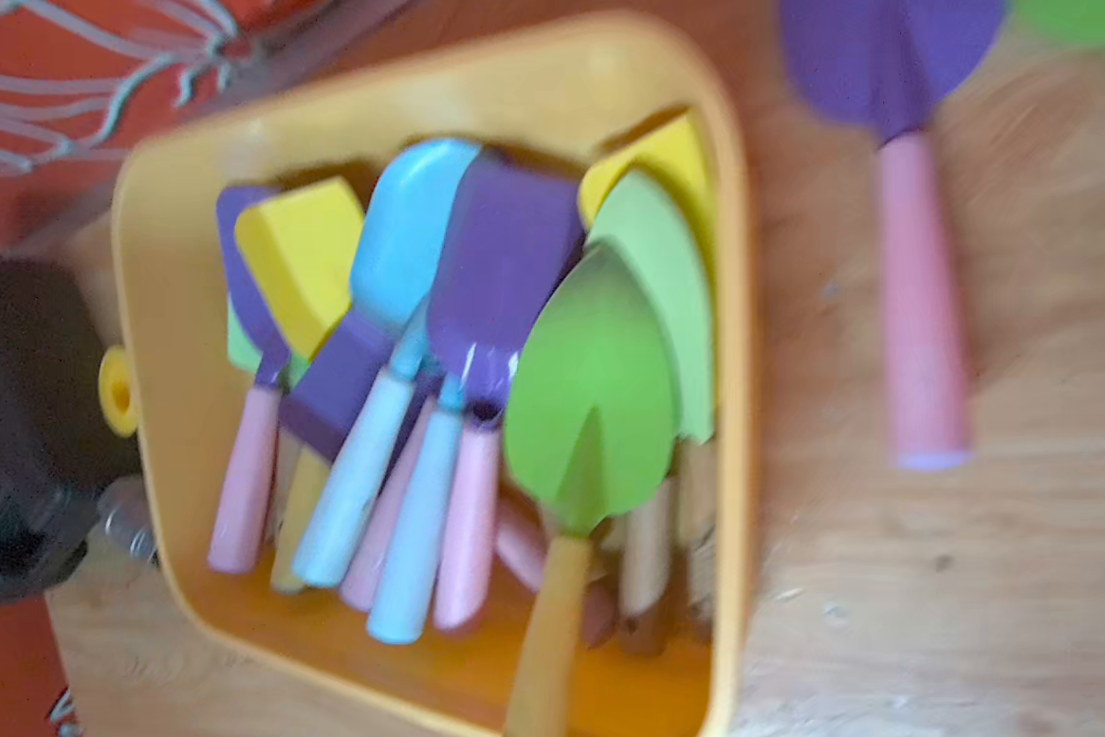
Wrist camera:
est. length of the shovel handle located at (924,332) (millimetres): 103
